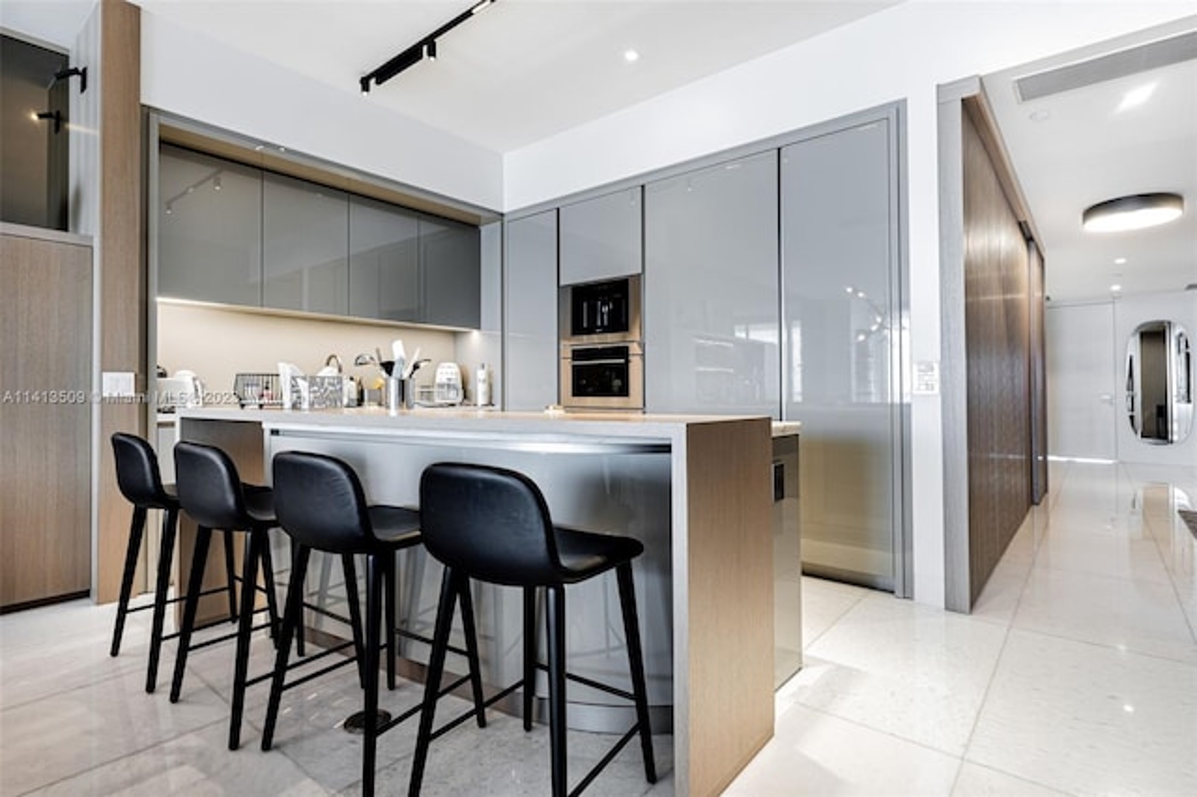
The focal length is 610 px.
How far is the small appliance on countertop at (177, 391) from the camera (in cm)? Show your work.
Edges: (156, 391), (203, 391)
True size ≈ 27.1 cm
Apparent size = 203 - 156 = 47 px
Distance from the camera = focal length × true size / apparent size = 610 × 27.1 / 47 = 351.7 cm
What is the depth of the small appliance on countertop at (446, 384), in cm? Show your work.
Edges: (448, 362), (448, 405)
True size ≈ 36.2 cm
Apparent size = 405 - 362 = 43 px
Distance from the camera = focal length × true size / apparent size = 610 × 36.2 / 43 = 513.5 cm
